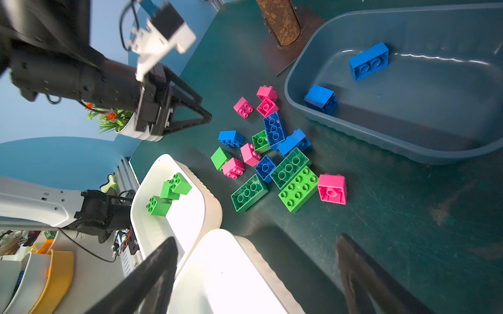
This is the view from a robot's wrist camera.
> From the viewpoint of someone looking back toward the camera, is the green lego near (252, 190) right of the pink brick near (331, 184)?
yes
> A tight bounding box around the green lego near (252, 190) must grow to also include the blue brick near (372, 60). Which side edge has to be pushed outward, the right or left one?
right
> Which side, right or left, should the arm veer to avoid clipping the pink brick near (331, 184)?
left
> Which side of the photo is the blue brick near (372, 60) on, left or right?
right
